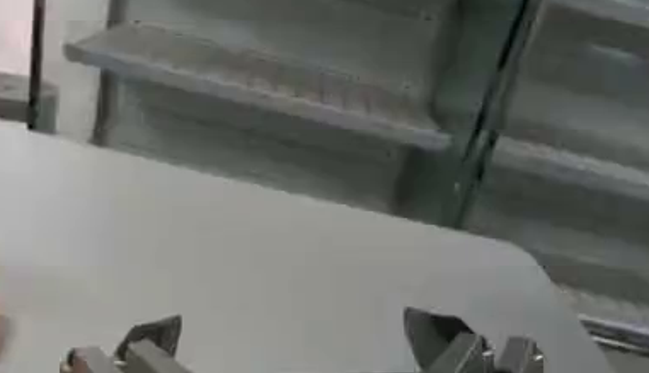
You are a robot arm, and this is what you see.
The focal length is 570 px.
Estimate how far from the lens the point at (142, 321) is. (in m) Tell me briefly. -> Estimated at 0.36 m.
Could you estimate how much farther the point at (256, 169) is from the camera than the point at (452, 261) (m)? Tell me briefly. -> Estimated 1.12 m.
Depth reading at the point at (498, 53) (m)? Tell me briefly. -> Around 1.23 m.
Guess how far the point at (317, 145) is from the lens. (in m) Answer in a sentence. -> The depth is 1.67 m.
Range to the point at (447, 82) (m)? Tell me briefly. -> About 1.56 m from the camera.
